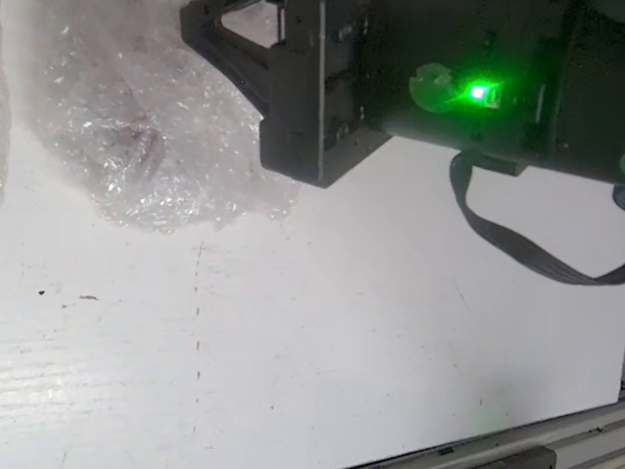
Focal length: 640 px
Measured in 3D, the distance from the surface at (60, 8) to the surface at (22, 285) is 0.120 m.
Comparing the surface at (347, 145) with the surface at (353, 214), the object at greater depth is the surface at (353, 214).
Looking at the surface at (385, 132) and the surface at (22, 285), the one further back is the surface at (22, 285).
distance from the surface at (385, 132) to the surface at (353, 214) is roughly 0.202 m
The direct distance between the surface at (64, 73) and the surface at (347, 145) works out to 0.134 m.
